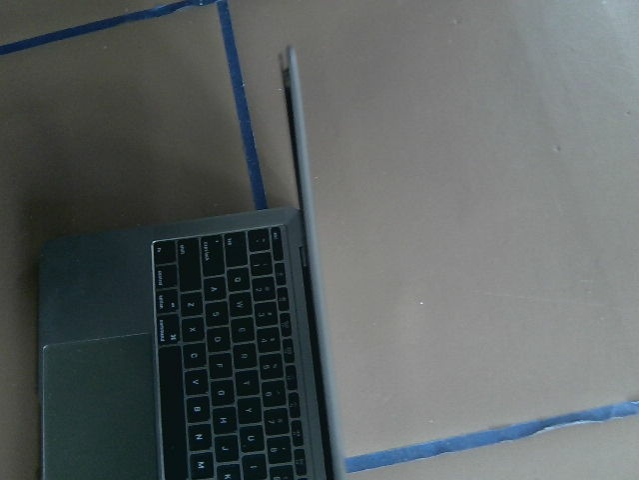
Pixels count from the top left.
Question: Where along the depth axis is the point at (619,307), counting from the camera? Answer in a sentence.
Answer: The distance between the lens and the point at (619,307) is 0.337 m.

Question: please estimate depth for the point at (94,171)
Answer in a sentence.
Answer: From the viewpoint of this photo, the point at (94,171) is 0.390 m away.

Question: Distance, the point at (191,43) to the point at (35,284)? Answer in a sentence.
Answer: As the crow flies, the point at (191,43) to the point at (35,284) is 0.241 m.

